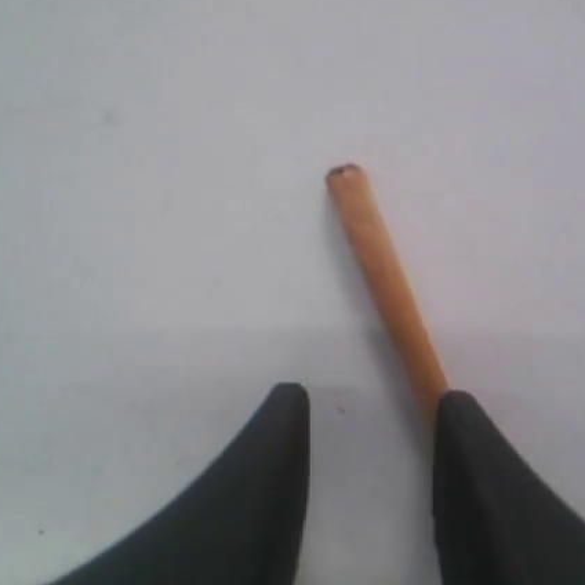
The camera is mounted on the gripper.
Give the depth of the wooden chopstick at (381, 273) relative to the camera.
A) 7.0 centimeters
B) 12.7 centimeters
B

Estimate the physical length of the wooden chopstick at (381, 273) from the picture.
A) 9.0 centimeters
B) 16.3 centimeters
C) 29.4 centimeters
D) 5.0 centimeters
D

